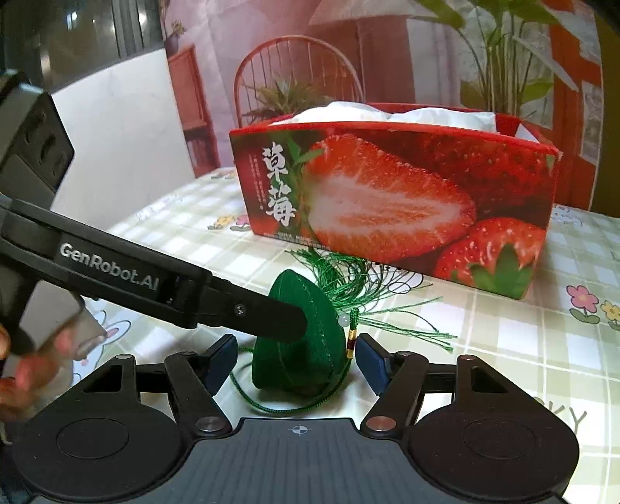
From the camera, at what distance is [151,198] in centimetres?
114.9

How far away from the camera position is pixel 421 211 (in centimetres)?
21.3

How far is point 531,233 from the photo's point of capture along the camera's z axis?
160 mm

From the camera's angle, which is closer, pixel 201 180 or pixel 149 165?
pixel 201 180

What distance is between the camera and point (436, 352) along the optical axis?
0.180 m

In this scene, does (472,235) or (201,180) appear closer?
(472,235)

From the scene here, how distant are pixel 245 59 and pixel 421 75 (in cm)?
48.5

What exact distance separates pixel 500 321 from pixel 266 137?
10.51 inches

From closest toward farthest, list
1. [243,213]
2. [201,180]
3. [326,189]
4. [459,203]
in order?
[459,203] → [326,189] → [243,213] → [201,180]

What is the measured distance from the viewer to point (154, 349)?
0.223 metres

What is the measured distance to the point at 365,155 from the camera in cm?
21.5

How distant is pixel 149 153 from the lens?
106.3cm

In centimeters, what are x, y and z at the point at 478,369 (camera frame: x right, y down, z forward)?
(5.8, 3.1, 7.5)

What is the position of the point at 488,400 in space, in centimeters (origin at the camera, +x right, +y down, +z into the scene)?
(4.9, 3.3, 5.7)

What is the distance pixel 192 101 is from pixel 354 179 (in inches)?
36.15

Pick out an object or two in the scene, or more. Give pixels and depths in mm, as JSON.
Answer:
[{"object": "sachet", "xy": [310, 349], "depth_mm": 140}, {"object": "box", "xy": [395, 198], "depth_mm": 220}, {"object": "red chair", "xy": [298, 74], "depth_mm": 590}]

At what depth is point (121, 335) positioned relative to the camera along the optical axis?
0.242 metres

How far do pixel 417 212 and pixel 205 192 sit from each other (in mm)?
450
